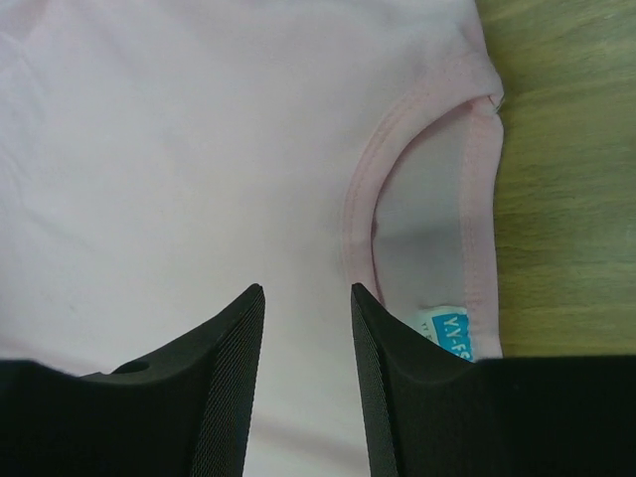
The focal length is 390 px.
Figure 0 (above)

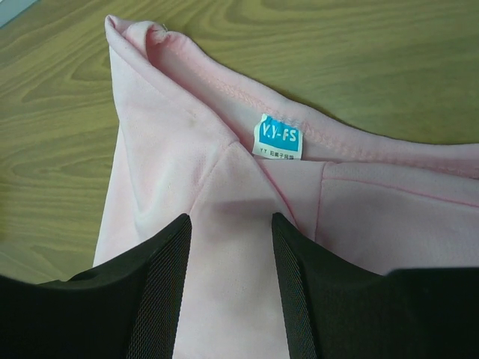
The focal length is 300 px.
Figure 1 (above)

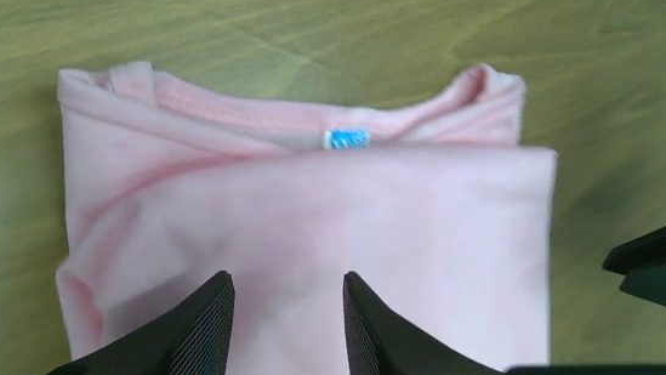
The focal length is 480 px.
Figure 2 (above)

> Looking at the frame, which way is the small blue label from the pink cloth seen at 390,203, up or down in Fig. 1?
Up.
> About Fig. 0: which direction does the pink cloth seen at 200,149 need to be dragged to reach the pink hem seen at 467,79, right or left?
Right.
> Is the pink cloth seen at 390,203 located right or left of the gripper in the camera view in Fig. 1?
Right.
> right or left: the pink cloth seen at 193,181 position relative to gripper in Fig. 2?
Left.
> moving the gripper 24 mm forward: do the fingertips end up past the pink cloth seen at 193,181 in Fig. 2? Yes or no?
No.
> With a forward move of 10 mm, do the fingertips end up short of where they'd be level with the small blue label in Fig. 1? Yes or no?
Yes.
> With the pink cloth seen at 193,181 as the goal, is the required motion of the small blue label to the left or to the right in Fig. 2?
Left.
